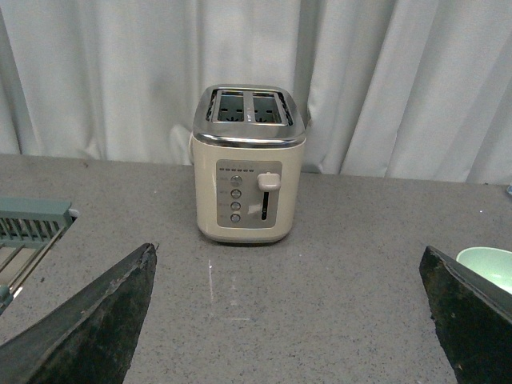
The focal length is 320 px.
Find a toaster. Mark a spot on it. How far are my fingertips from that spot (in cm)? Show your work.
Where the fingertips would meet: at (288, 254), depth ≈ 10.2 cm
Toaster: at (248, 139), depth ≈ 38.8 cm
Forward = object depth − fingertip depth = 38.8 − 10.2 = 28.6 cm
Right of the fingertips ≈ -1.9 cm
Down from the fingertips ≈ -8.8 cm
Distance = √(forward² + right² + down²) = √(28.6² + (-1.9)² + (-8.8)²) = 30.0 cm
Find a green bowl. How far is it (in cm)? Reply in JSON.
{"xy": [491, 263], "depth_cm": 43.9}
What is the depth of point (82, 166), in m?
0.69
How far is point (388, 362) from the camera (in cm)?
35.2
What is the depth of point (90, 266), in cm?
44.6
